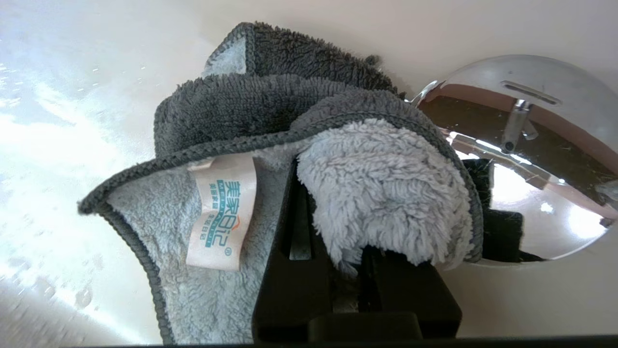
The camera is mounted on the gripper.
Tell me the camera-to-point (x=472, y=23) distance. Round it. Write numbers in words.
Twelve centimetres
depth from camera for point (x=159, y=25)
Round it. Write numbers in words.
Fourteen centimetres
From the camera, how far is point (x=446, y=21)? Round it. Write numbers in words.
Thirteen centimetres
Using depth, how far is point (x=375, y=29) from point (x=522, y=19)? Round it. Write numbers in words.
Six centimetres
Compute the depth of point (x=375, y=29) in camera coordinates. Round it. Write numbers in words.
Thirteen centimetres
